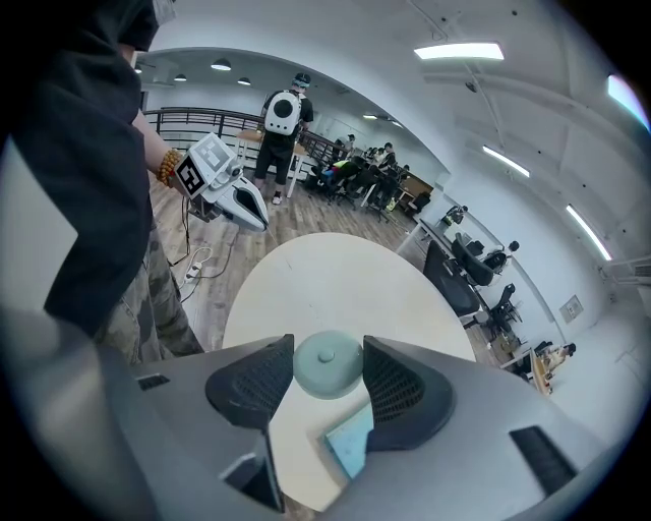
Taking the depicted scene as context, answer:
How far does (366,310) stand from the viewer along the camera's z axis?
0.461 m

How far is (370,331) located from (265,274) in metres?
0.334

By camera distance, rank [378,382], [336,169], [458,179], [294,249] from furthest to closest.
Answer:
[458,179], [336,169], [294,249], [378,382]

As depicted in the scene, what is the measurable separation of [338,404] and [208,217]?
18.47 inches

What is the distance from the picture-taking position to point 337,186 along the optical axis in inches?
104.37

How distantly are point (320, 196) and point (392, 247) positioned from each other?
1.731 meters

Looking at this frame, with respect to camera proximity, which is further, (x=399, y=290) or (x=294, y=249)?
(x=399, y=290)

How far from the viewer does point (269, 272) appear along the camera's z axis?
40.8cm

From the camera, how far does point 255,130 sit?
2.086m

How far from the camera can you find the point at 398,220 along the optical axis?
13.842ft

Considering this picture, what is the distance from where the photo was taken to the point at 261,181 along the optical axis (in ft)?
5.812

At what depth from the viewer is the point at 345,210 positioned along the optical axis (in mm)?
3025

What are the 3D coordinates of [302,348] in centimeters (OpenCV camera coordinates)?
(-2.0, 6.6, 10.8)

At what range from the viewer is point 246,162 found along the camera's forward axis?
2492mm

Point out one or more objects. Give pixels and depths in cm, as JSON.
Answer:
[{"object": "small round pale-green tape measure", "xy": [328, 366], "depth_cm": 10.0}]

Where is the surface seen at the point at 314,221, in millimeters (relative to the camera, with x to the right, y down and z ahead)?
(-205, -614, 2236)

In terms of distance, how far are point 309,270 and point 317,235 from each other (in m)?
0.207

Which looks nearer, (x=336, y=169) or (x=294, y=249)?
(x=294, y=249)
